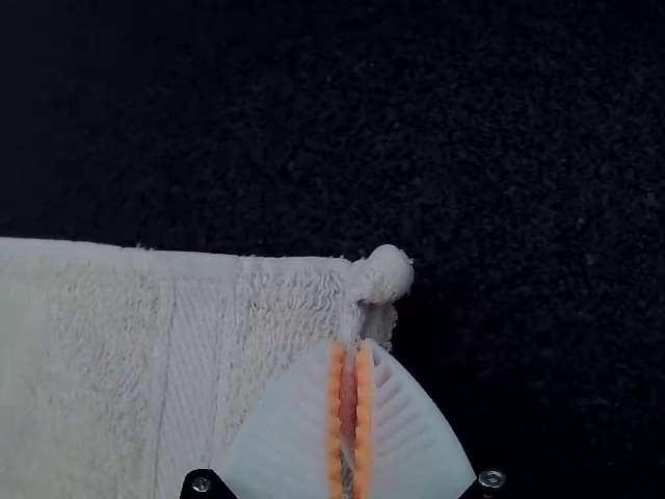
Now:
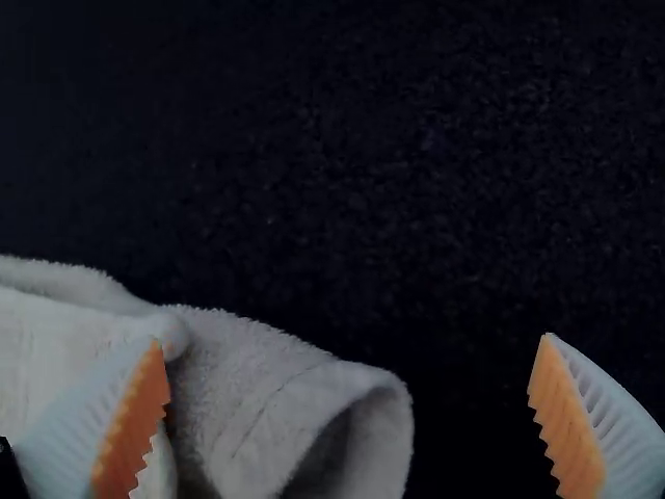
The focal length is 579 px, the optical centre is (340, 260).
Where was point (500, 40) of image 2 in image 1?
out of view
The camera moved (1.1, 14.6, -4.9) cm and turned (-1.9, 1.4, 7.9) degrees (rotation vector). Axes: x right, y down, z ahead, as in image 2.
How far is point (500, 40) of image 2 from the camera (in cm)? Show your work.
In image 1: out of view, so can't triangulate
Depth ≈ 14.9 cm
